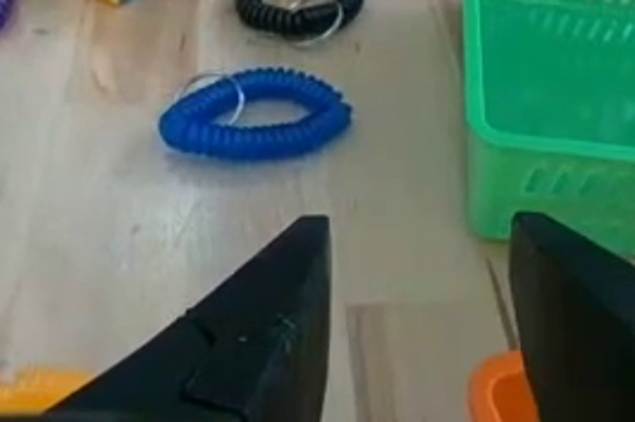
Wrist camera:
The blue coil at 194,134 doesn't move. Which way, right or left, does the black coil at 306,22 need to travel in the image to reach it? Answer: left
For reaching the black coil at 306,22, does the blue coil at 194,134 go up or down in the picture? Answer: up
